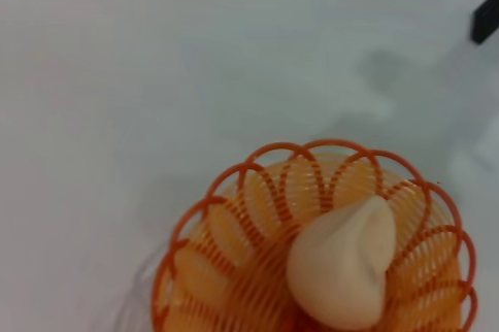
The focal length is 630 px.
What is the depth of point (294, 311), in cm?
30.5
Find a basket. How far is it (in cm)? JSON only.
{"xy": [207, 265], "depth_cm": 29.0}
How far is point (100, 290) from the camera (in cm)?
29.9
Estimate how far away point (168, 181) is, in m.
0.352
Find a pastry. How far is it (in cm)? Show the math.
Pixel: (343, 263)
Edges: (290, 248), (387, 269)
Span in the image = sqrt((387 - 290)^2 + (269 - 248)^2) = 99 px
Actual span: about 4.7 cm
Distance from the camera = focal length * actual span / span in the image = 630 * 4.7 / 99 = 29.9 cm
